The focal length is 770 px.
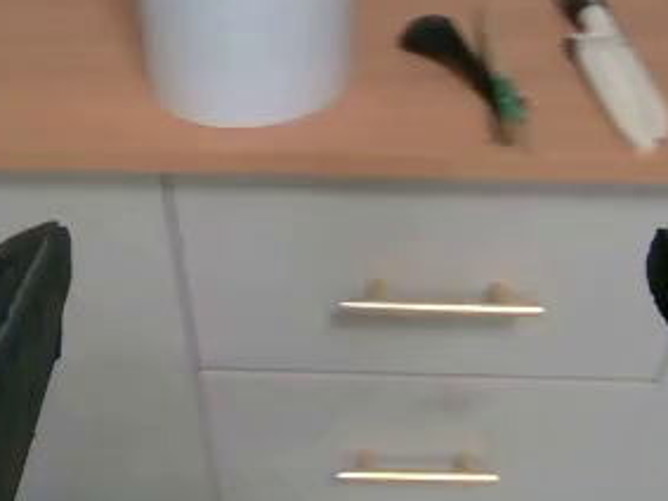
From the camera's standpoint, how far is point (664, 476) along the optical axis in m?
0.76

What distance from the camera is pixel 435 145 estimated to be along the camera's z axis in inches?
19.87

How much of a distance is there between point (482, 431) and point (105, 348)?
0.35m

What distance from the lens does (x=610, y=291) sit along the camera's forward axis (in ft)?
1.93

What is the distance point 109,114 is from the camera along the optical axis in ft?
1.69

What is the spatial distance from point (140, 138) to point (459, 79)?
23.0 centimetres

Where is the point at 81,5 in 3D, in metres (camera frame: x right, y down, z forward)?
(-0.211, -0.205, 0.649)

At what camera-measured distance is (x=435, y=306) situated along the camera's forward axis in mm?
578

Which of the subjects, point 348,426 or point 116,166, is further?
point 348,426

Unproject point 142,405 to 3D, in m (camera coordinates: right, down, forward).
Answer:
(-0.173, 0.141, 0.700)

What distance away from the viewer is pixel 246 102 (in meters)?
0.49

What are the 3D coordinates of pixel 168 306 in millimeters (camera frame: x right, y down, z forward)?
(-128, 43, 603)

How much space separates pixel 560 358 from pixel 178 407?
13.25 inches

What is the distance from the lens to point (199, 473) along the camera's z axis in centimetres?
78.1

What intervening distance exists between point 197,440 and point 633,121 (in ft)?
1.56

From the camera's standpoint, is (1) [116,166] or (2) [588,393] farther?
(2) [588,393]

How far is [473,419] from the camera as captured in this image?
0.70 metres

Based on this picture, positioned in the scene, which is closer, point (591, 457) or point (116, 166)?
point (116, 166)

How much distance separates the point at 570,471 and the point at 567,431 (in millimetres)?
71

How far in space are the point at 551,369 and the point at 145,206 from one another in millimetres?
360

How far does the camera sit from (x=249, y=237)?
0.55 meters
